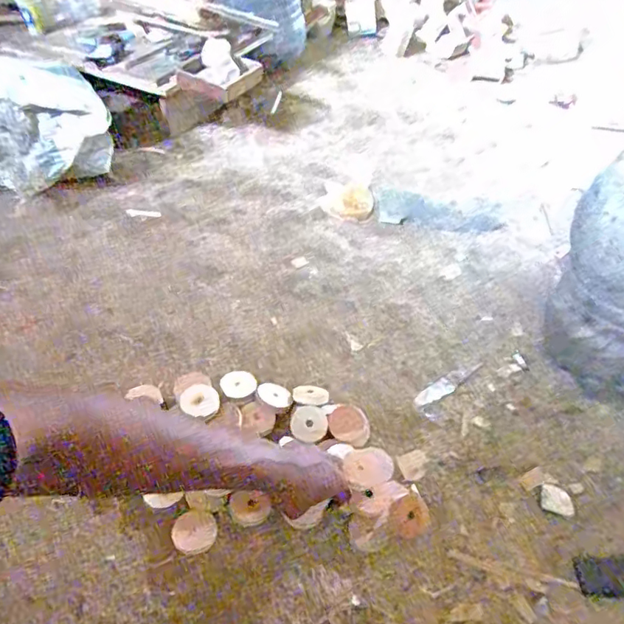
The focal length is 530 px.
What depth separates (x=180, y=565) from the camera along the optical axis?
0.61 metres

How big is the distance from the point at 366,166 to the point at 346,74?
1.668 feet

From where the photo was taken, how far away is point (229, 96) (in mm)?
1302

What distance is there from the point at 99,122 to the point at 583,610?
3.733 ft

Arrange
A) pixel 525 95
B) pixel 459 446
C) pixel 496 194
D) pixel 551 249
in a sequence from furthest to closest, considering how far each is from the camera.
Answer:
pixel 525 95 → pixel 496 194 → pixel 551 249 → pixel 459 446

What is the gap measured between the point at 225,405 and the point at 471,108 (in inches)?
50.18

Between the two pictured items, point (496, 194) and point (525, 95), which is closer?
point (496, 194)

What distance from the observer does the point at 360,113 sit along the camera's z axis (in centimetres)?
150.0

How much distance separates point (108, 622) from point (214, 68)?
1.14m

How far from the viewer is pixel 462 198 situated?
1219 millimetres

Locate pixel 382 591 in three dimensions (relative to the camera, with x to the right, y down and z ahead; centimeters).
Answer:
(7.9, 31.4, 60.1)

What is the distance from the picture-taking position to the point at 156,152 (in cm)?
136.6

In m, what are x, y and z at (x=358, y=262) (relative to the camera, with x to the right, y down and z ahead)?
(0.092, -0.096, 1.044)

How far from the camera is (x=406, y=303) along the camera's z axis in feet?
3.17

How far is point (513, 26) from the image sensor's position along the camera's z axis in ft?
6.34

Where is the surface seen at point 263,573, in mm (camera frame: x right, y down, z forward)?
(-55, 297, 606)

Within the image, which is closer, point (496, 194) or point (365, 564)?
point (365, 564)

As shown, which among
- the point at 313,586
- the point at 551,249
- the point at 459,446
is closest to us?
the point at 313,586

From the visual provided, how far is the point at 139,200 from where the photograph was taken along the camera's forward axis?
115.8 cm

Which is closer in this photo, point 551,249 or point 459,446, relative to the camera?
point 459,446

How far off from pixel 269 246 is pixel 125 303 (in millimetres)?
300

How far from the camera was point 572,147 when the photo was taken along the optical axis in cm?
139.4

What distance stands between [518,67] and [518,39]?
15.2 centimetres
